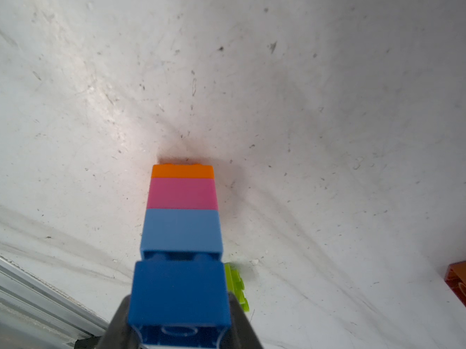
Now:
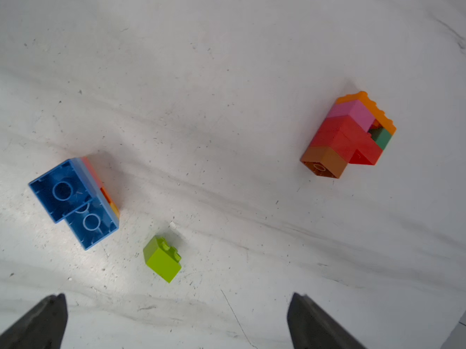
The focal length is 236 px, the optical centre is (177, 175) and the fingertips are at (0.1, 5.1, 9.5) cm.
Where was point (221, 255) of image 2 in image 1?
[280, 294]
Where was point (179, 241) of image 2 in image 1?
[250, 273]
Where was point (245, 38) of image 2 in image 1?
out of view
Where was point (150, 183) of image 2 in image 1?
[266, 222]
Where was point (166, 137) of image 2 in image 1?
[339, 185]
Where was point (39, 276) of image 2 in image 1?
[80, 248]
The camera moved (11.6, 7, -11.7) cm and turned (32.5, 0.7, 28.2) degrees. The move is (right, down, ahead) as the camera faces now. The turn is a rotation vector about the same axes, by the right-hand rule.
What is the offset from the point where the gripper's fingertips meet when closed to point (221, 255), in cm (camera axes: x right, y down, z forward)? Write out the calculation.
Same point in image 1: (280, 294)
Lens distortion: small
Without the rotation = (280, 294) rotated by (-32.5, -0.7, -28.2) degrees = (444, 426)
Shift in x = 444 - 221 = 223 px
Pixels from centre = 444 - 177 = 267 px
Depth = (focal length · move right - pixels from centre · move ahead) / shift = (236 · 11.6 - 267 · (-11.7)) / 223 = (2737.6 - (-3123.9)) / 223 = 5861.5 / 223 = 26.3 cm
Right of the camera ≈ 4.9 cm
Down from the camera ≈ 8.4 cm
From the fingertips = (right, down, depth) - fingertips = (4.9, 8.4, 26.3) - (0.1, 5.1, 9.5) = (4.8, 3.3, 16.8) cm
Would closing now pinch that exact spot? no
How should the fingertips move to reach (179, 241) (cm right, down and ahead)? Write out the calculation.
Same point in image 1: (250, 273)
Lens distortion: small
Without the rotation = (250, 273) rotated by (-32.5, -0.7, -28.2) degrees = (380, 413)
Shift in x = 380 - 179 = 201 px
Pixels from centre = 380 - 177 = 203 px
Depth = (focal length · move right - pixels from centre · move ahead) / shift = (236 · 11.6 - 203 · (-11.7)) / 201 = (2737.6 - (-2375.1)) / 201 = 5112.7 / 201 = 25.4 cm
Right of the camera ≈ 0.2 cm
Down from the camera ≈ 6.7 cm
From the fingertips = (right, down, depth) - fingertips = (0.2, 6.7, 25.4) - (0.1, 5.1, 9.5) = (0.1, 1.6, 15.9) cm
Would closing now pinch that exact spot? no
